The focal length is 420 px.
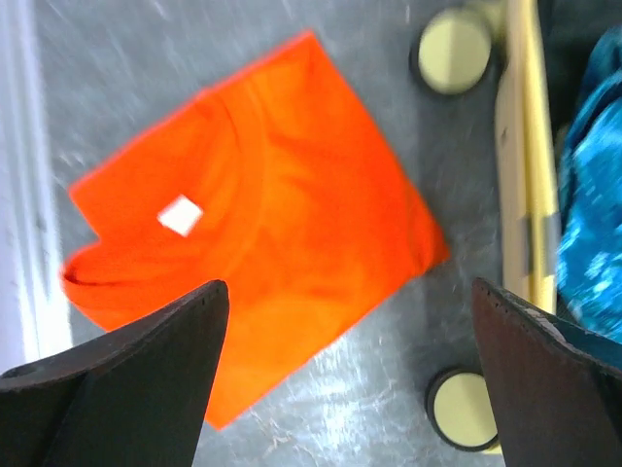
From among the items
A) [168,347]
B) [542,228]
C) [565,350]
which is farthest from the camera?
[542,228]

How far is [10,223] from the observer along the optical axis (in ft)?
1.229

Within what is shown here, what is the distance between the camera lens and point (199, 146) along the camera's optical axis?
33.3 centimetres

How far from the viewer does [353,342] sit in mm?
333

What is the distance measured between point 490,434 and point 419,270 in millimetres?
119

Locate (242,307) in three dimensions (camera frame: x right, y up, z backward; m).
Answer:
(-0.051, -0.057, -0.328)

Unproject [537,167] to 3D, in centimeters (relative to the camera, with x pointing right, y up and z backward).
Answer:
(11.3, 3.3, -19.9)

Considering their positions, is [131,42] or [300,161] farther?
[131,42]

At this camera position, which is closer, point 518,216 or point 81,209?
point 518,216

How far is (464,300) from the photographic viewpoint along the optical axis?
319 millimetres

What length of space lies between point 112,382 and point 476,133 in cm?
30.4

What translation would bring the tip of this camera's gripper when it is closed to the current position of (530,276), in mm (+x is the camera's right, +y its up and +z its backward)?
(100, -3, -57)

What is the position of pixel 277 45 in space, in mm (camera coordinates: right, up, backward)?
(-26, 148, -333)

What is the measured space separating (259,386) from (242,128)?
0.197m

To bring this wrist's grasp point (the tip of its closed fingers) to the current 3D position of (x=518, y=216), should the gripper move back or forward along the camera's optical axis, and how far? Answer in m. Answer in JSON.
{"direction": "forward", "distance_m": 0.071}

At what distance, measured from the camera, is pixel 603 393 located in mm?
66

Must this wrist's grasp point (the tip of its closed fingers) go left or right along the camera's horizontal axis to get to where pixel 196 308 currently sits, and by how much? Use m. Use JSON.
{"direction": "left", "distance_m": 0.045}

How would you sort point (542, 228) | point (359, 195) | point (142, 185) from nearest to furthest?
point (542, 228)
point (359, 195)
point (142, 185)

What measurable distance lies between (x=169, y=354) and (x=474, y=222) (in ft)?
0.878

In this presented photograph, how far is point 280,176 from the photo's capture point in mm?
322

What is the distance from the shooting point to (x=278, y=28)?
33.2cm

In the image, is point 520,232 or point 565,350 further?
point 520,232

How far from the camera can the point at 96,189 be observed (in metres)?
0.349

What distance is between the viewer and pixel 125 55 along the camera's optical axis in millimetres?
351

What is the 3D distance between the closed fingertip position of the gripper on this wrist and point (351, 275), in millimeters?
166

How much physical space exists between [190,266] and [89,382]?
267 mm

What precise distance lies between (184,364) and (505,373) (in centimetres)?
8.7
